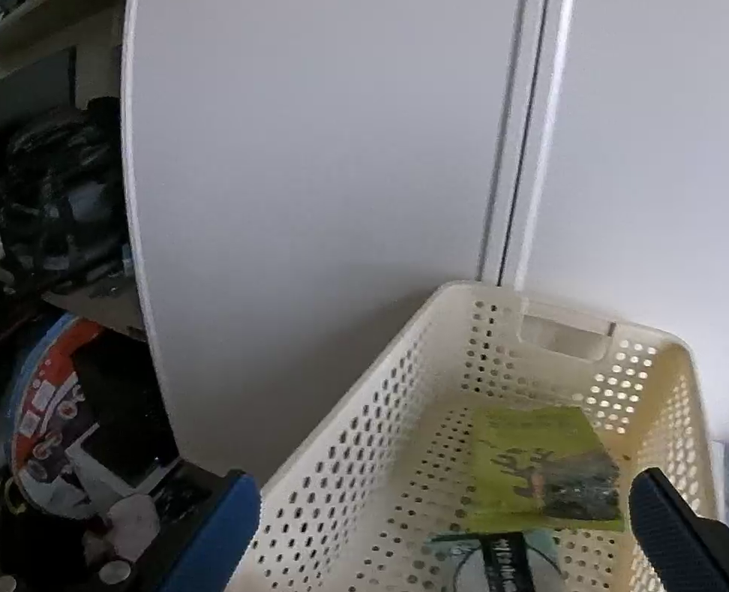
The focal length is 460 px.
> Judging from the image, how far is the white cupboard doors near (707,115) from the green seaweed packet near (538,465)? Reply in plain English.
A straight line from the white cupboard doors near (707,115) to the green seaweed packet near (538,465) would be 0.260 m long.
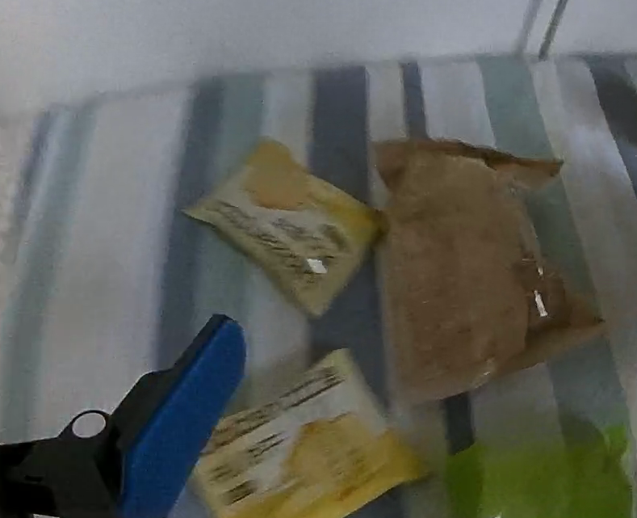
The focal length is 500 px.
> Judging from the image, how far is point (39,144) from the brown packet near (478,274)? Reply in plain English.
A straight line from point (39,144) to the brown packet near (478,274) would be 0.232 m long.
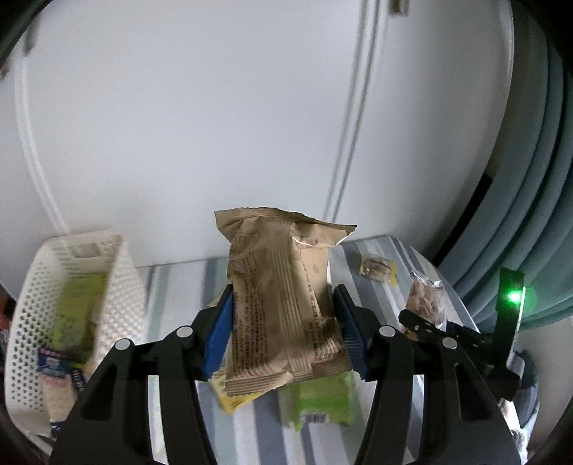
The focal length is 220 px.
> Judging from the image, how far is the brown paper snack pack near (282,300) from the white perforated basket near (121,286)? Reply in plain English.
A straight line from the brown paper snack pack near (282,300) to the white perforated basket near (121,286) would be 0.223 m long.
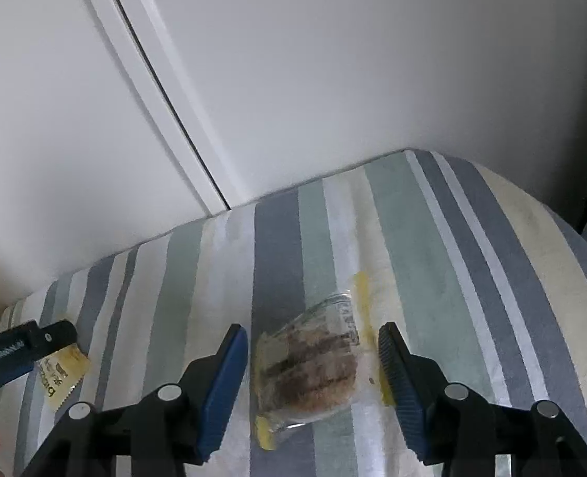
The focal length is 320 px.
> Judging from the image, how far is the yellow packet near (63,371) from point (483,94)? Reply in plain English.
A straight line from the yellow packet near (63,371) to point (483,94) would be 0.368 m long.
